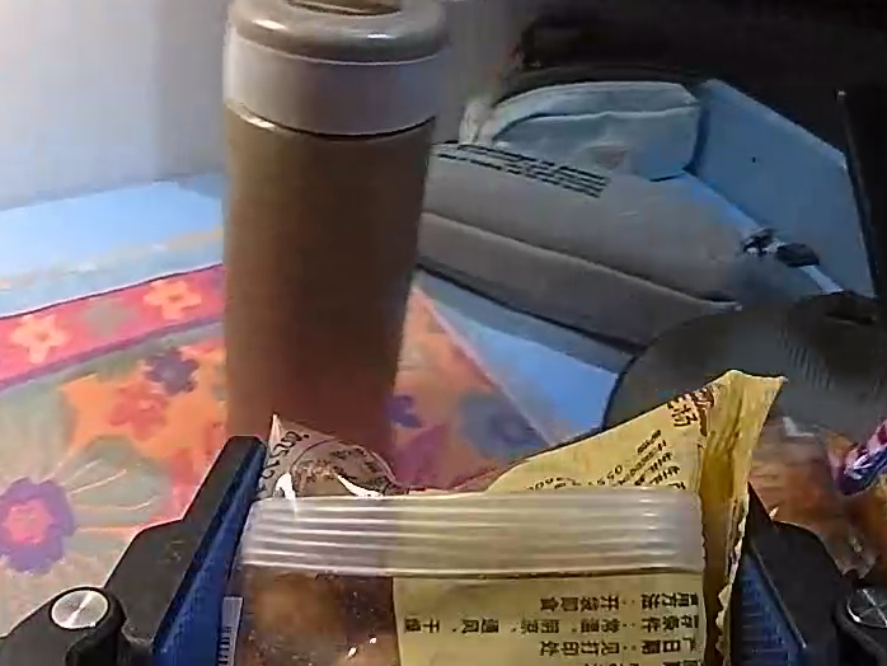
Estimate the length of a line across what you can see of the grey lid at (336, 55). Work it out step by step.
Physical span ≈ 6.4 cm
Opposite edges: (227, 50), (444, 60)
Span in the image = √((444 − 227)² + (60 − 50)²) = 217 px
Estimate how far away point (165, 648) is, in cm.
7.0
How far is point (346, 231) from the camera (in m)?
0.240
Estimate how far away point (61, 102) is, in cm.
44.7
